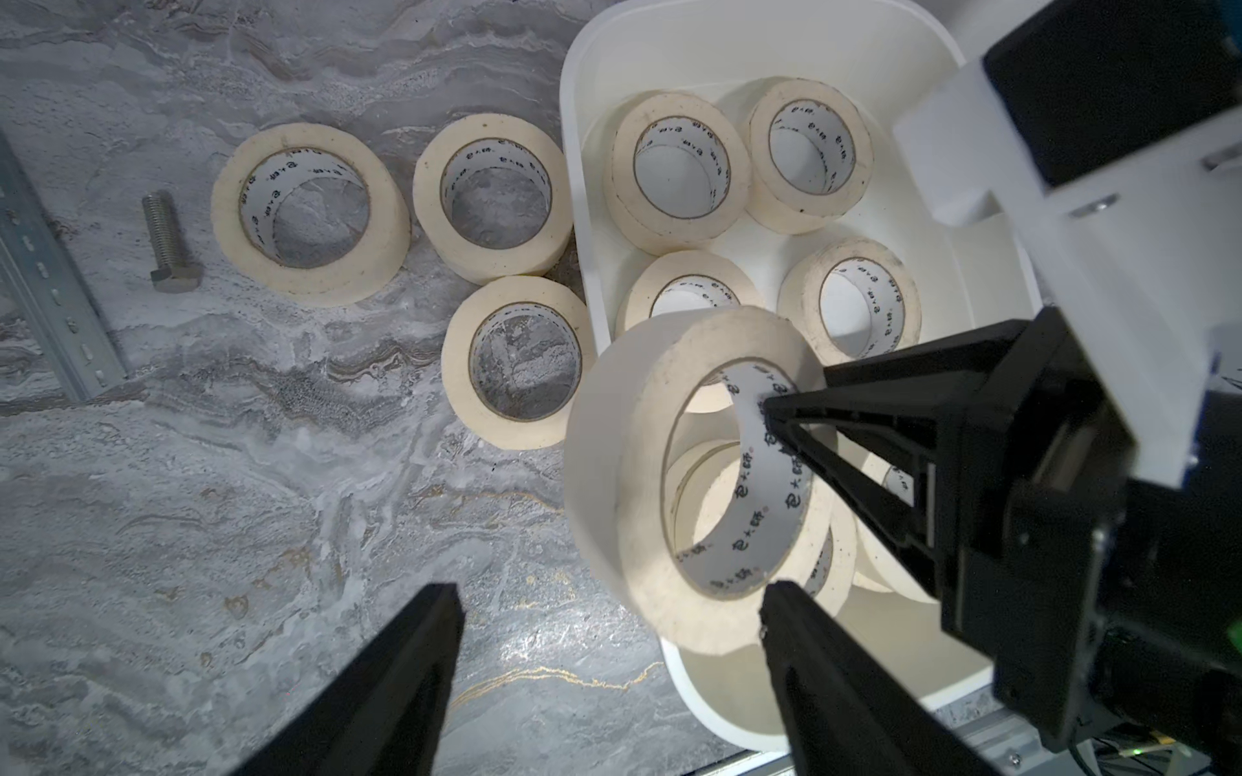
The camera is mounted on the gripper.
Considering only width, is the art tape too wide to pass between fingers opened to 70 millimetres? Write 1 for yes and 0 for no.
1
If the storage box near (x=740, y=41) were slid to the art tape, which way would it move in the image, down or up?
down
